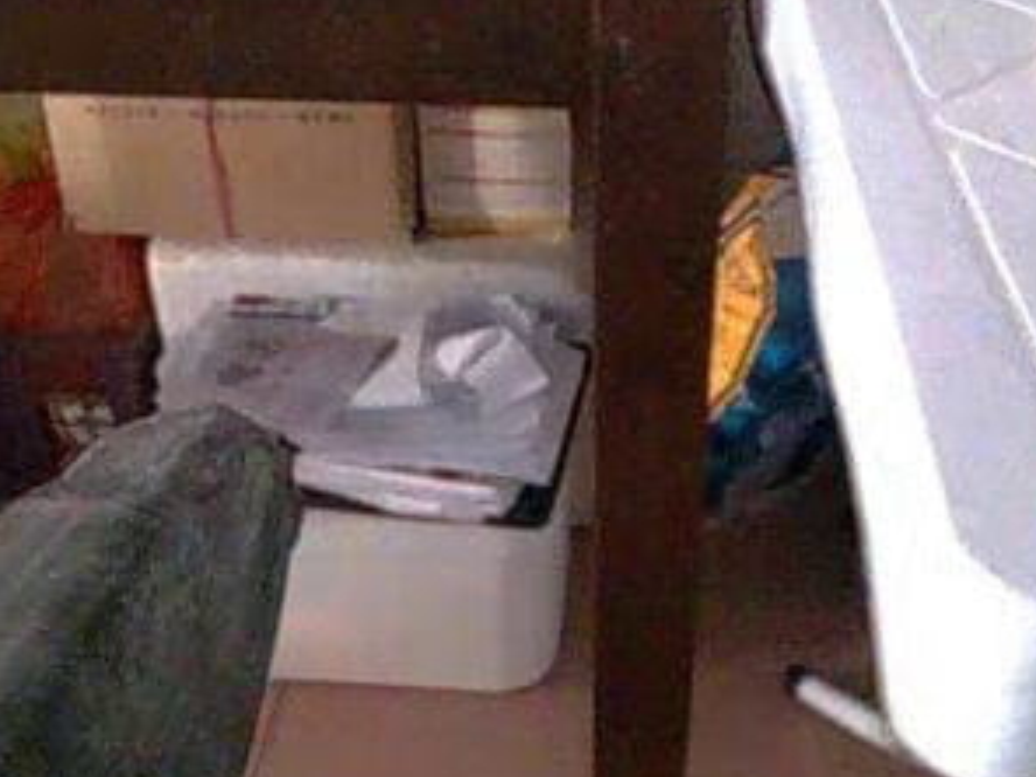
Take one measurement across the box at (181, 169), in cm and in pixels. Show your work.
True size ~ 29.0 cm
Opposite edges: (57, 169), (411, 169)
Apparent size = 411 - 57 = 354 px
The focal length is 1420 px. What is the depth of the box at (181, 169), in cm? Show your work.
Distance = focal length * true size / apparent size = 1420 * 29.0 / 354 = 116.3 cm
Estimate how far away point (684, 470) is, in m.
0.757
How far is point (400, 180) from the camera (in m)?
1.157
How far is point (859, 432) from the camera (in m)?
0.295
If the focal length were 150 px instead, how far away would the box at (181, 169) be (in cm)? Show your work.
Distance = focal length * true size / apparent size = 150 * 29.0 / 354 = 12.3 cm
